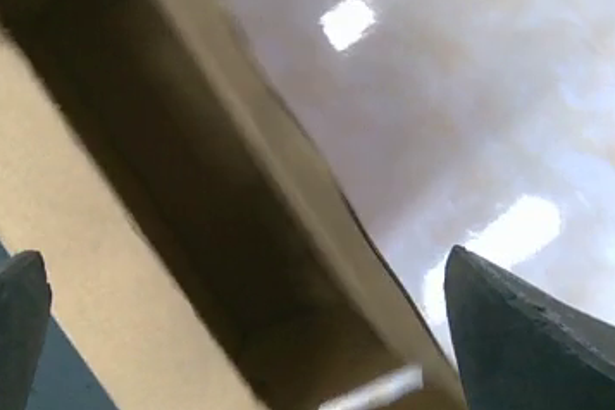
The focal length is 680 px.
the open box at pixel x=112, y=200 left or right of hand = left
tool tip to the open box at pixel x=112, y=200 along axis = 40 millimetres
